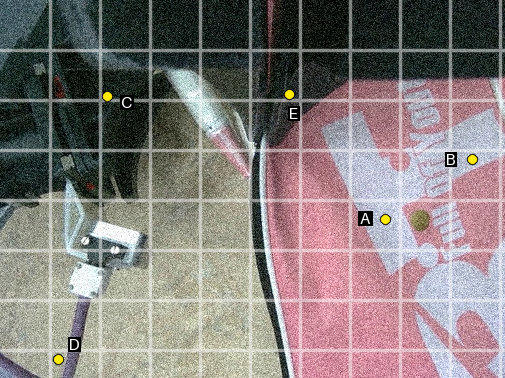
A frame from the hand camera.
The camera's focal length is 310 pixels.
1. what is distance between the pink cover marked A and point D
453 mm.
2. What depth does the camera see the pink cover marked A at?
164 mm.
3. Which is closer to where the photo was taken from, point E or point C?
Point E.
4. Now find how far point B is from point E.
145 mm.
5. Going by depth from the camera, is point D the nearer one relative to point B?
No.
